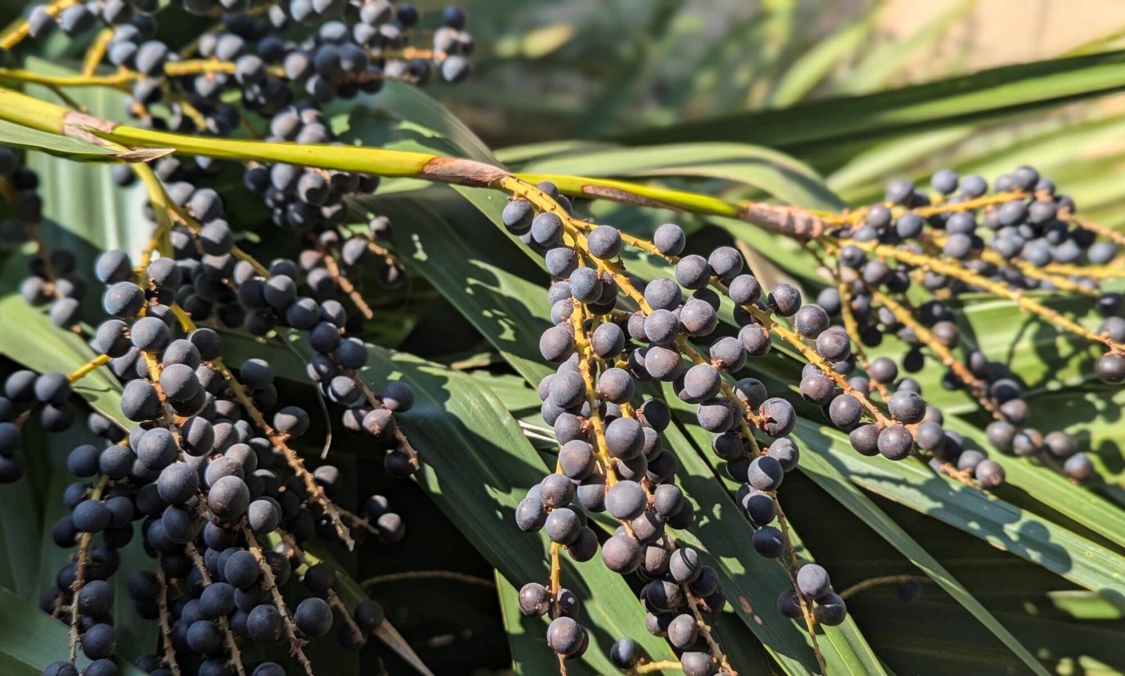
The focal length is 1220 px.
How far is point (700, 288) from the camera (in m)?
0.342
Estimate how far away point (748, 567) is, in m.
0.371
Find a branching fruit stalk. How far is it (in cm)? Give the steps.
Location: (273, 438)
Edges: (172, 305), (354, 544)
Size in the image = sqrt((354 - 172)**2 + (544 - 305)**2) = 300 px
Real size ~ 8.5 cm
Depth = focal length * real size / size in the image = 1220 * 8.5 / 300 = 34.6 cm
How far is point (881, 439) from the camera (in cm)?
33.1
